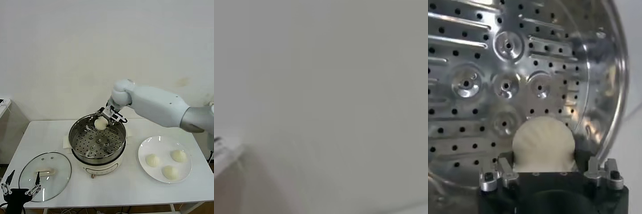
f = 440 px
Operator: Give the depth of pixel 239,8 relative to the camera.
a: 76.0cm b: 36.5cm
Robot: a
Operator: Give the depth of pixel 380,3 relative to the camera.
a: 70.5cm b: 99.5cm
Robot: a
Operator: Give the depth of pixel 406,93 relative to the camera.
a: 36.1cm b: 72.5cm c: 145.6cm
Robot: b
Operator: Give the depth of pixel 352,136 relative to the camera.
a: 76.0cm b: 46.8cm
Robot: a
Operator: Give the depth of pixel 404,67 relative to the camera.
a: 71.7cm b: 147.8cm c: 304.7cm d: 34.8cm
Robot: a
